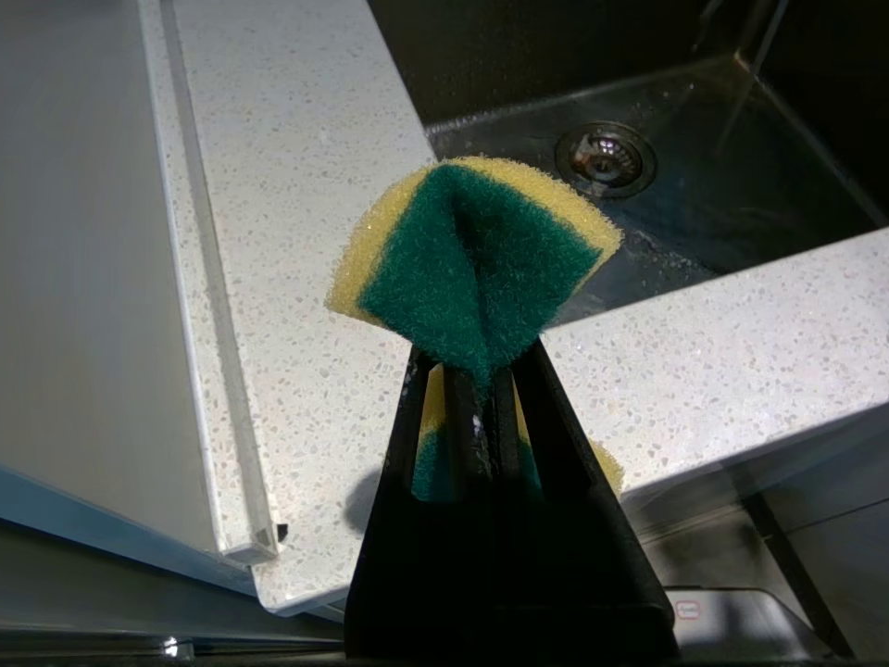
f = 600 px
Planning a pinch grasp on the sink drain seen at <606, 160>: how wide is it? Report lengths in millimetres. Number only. 116
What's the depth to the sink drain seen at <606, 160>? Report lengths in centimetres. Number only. 70.9
